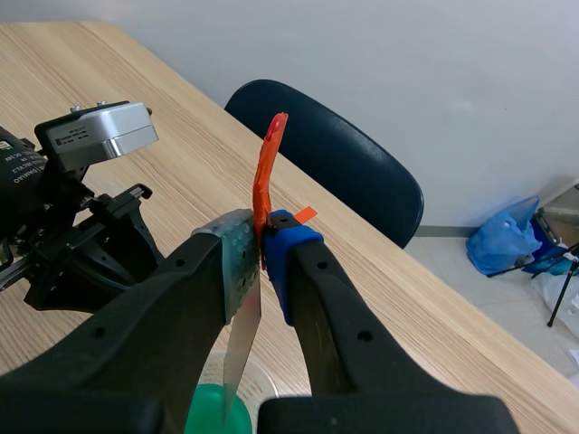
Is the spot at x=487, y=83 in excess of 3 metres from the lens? No.
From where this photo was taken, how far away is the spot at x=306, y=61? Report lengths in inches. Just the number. 37.7
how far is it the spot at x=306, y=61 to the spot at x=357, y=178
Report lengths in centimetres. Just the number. 48.8
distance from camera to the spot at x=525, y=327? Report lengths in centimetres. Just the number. 164.0
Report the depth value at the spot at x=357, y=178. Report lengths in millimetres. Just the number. 630
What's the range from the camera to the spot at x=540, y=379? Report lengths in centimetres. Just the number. 48.4
